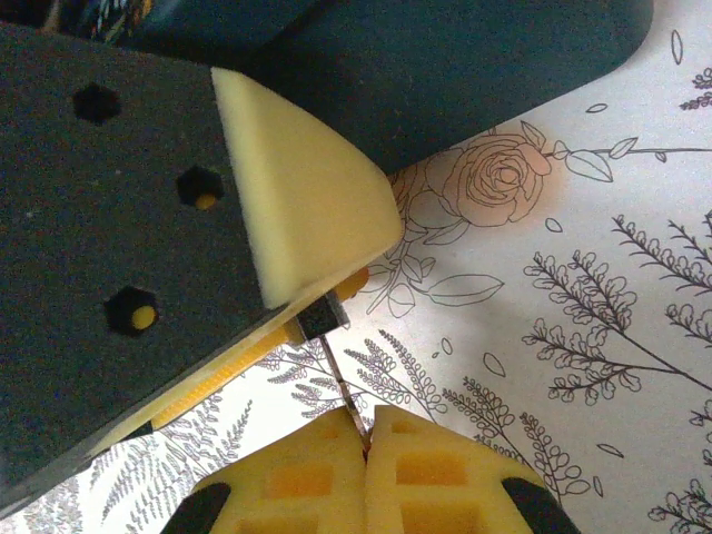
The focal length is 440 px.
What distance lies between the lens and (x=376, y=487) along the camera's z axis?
62 mm

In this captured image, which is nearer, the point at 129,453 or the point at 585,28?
the point at 585,28

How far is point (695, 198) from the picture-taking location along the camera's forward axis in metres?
0.090

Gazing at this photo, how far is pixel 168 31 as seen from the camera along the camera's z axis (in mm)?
65

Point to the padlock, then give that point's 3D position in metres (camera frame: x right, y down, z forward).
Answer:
(324,317), at (-0.007, 0.011, 0.091)

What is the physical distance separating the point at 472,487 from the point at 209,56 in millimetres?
78

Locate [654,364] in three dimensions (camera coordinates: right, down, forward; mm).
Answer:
(61, 20, 89)

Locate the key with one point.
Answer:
(346,389)

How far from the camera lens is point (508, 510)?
56 mm

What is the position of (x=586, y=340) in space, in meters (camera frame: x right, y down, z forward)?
(0.051, 0.017, 0.097)

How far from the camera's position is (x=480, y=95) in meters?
0.099

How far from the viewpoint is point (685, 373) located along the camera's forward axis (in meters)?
0.086

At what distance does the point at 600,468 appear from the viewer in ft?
0.298

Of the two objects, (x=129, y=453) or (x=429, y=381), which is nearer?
(x=429, y=381)

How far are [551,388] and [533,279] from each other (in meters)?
0.026

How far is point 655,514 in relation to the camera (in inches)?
3.32

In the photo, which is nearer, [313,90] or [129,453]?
[313,90]

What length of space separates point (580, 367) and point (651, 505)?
28mm

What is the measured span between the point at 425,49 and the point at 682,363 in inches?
3.17
